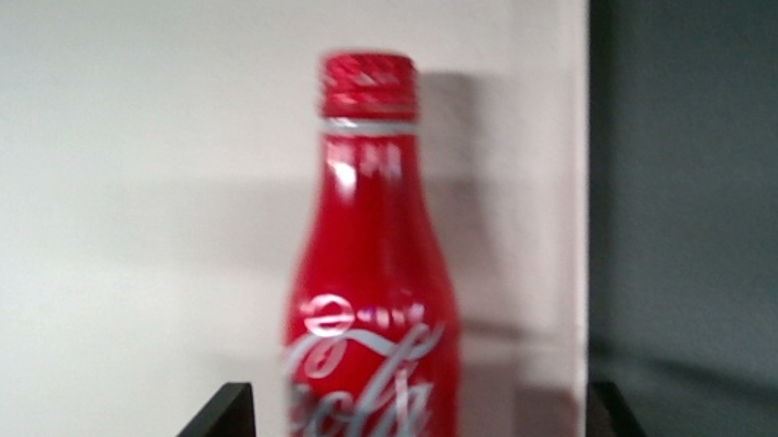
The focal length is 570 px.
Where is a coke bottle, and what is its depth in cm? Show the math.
Pixel: (367, 332)
Edges: (290, 301), (454, 301)
Span in the image = 454 - 290 = 164 px
Physical span ≈ 4.5 cm
Distance from the camera = focal length · physical span / span in the image = 570 · 4.5 / 164 = 15.6 cm
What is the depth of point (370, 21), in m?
0.194
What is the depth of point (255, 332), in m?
0.218
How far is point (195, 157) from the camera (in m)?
0.218
